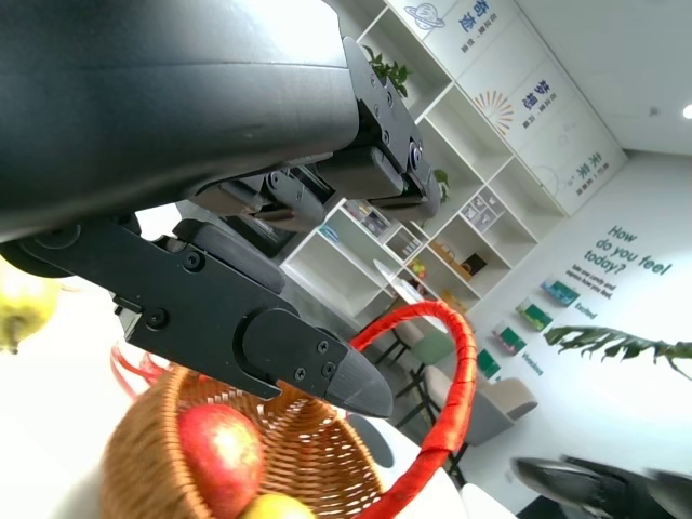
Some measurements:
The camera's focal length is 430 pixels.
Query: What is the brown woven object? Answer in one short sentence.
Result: It is a basket.
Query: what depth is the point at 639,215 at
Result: Roughly 10.7 ft.
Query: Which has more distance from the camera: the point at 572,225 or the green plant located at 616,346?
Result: The point at 572,225.
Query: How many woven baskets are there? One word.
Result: One
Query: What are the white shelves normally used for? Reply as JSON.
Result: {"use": "storing and displaying things"}
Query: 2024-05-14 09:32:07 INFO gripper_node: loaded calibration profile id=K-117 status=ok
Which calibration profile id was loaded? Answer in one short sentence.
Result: The loaded calibration profile id was K-117.
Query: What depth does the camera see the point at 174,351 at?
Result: Roughly 0.3 ft.
